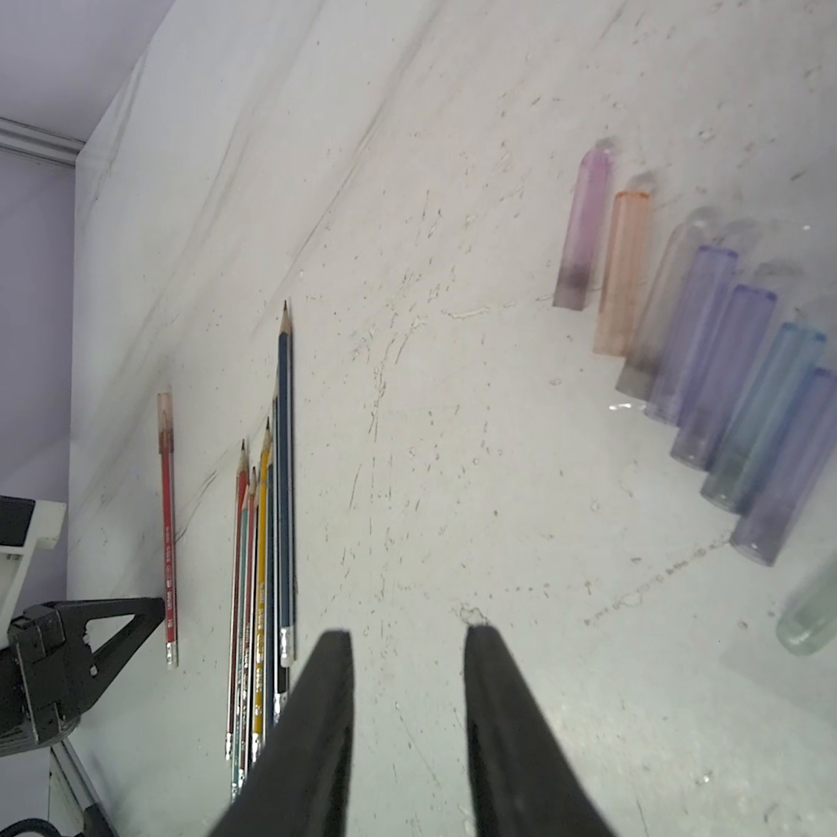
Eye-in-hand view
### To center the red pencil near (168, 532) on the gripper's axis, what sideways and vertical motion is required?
left by 18.8 centimetres and down by 21.5 centimetres

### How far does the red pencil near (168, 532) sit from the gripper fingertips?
38.1 centimetres

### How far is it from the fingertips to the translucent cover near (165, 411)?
39.7 centimetres

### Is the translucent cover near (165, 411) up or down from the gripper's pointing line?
down

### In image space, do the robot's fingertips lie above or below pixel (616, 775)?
above

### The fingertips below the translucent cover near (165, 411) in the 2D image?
yes

